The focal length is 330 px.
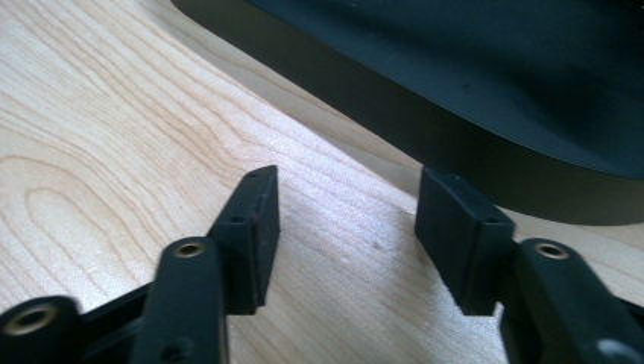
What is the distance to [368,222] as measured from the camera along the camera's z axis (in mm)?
111

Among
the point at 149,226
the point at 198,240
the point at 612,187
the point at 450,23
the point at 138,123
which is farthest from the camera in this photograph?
the point at 450,23

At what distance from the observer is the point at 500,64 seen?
14.5 cm

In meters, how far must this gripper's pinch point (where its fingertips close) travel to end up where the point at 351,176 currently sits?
0.011

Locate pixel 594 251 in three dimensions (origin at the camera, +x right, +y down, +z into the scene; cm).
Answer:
(8.8, 2.2, 10.5)

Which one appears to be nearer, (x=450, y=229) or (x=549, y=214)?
(x=450, y=229)

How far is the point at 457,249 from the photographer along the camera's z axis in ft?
0.248

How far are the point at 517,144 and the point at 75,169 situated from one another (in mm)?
147

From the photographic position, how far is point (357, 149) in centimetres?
12.5

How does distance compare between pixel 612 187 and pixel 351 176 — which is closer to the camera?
pixel 612 187

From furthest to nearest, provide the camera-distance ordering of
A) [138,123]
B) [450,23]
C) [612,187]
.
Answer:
[450,23], [138,123], [612,187]

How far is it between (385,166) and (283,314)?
0.203 ft

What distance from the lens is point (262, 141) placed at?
12.7 cm

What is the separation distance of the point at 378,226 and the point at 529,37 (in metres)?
0.123

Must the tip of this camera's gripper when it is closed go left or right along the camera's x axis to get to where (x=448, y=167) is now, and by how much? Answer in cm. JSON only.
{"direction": "right", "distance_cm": 3.4}

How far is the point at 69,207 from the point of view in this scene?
11.3cm

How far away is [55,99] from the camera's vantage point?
0.138m

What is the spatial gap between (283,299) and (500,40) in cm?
15.0

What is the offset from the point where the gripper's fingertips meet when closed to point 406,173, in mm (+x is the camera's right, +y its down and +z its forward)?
(22, -10, 8)

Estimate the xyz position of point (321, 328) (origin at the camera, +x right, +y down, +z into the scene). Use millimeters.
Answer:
(0, 42, 94)

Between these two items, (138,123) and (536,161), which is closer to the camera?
(536,161)

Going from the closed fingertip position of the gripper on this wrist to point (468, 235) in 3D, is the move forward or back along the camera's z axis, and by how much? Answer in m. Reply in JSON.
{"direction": "back", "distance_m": 0.041}

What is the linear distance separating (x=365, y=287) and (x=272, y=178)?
0.143ft

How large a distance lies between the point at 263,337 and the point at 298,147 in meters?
0.066

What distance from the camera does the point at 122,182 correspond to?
0.387 ft

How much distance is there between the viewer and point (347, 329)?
0.309ft

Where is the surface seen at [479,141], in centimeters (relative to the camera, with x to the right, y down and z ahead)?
(4.6, -1.2, 9.6)
